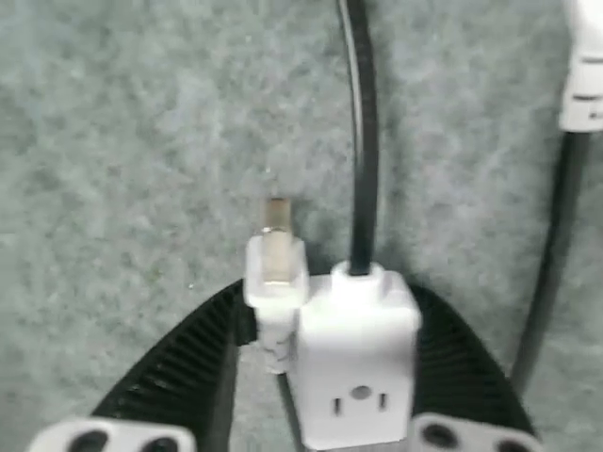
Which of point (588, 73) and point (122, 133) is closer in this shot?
point (588, 73)

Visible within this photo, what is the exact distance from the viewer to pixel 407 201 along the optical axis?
10.6 cm

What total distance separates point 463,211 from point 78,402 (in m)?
0.159

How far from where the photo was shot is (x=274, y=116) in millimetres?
100

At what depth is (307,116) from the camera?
3.88 inches

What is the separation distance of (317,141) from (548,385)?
0.104 meters

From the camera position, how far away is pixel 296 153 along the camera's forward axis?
10.3 centimetres

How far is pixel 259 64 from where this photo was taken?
9.4cm

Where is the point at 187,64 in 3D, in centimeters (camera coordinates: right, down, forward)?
(-2.8, -3.6, 9.6)

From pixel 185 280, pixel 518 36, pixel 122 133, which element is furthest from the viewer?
pixel 185 280

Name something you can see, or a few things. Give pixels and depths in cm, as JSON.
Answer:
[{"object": "white outlet socket", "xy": [354, 366], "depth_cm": 10.2}, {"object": "two-prong plug", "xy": [273, 263], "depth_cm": 9.8}]

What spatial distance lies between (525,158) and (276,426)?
124 mm

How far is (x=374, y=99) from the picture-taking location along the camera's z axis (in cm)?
8.6

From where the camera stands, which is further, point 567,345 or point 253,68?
point 567,345

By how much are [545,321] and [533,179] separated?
0.044 m

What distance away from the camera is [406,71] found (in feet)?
0.298

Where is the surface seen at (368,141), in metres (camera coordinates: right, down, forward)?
(0.012, -0.017, 0.085)

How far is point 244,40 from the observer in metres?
0.092
